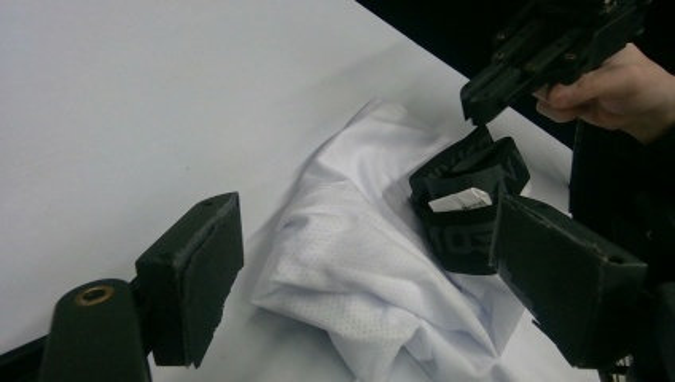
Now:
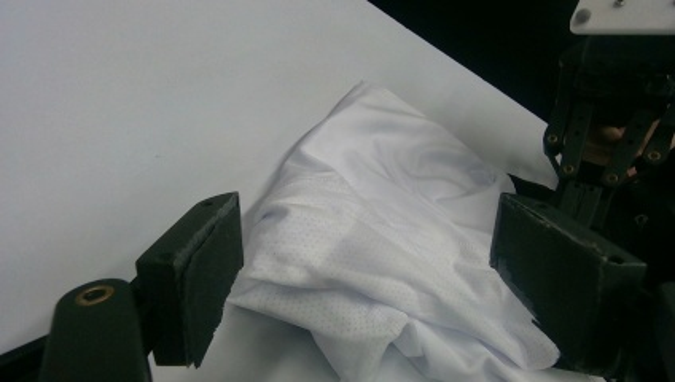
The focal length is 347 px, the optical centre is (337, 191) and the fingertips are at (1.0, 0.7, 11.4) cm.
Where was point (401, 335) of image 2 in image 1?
[413, 338]
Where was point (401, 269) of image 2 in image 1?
[413, 273]
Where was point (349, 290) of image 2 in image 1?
[365, 294]
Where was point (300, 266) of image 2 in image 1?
[320, 271]
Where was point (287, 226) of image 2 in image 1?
[307, 234]
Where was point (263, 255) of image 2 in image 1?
[286, 260]
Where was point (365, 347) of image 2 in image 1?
[379, 349]
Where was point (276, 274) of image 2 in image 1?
[298, 278]
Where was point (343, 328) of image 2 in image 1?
[359, 330]
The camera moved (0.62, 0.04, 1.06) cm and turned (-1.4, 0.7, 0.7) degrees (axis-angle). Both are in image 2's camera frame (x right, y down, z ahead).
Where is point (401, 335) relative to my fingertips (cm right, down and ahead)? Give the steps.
Match in image 1: (413, 338)
Lens distortion: small
Corrected for the turn = (413, 338) rotated by (1.4, -0.7, -0.7) degrees = (410, 327)
Disparity in x = 410 - 401 = 9 px, too small to triangulate
Depth ≈ 16.0 cm
Right of the camera = (x - centre x) × depth / focal length = (401 - 337) × 16.0 / 347 = 3.0 cm
Down from the camera = (y - centre y) × depth / focal length = (335 - 191) × 16.0 / 347 = 6.6 cm
From the fingertips = (right, down, depth) - fingertips = (3.0, 6.6, 16.0) - (1.0, 0.7, 11.4) = (2.0, 5.9, 4.6) cm
Between the fingers? no
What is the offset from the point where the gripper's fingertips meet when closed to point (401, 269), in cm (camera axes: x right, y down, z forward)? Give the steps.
Match in image 1: (413, 273)
Lens distortion: small
Corrected for the turn = (413, 273) rotated by (1.4, -0.7, -0.7) degrees = (409, 263)
Disparity in x = 409 - 401 = 8 px, too small to triangulate
Depth ≈ 15.5 cm
Right of the camera = (x - centre x) × depth / focal length = (401 - 337) × 15.5 / 347 = 2.9 cm
Down from the camera = (y - centre y) × depth / focal length = (269 - 191) × 15.5 / 347 = 3.5 cm
From the fingertips = (right, down, depth) - fingertips = (2.9, 3.5, 15.5) - (1.0, 0.7, 11.4) = (1.9, 2.8, 4.1) cm
Between the fingers? no
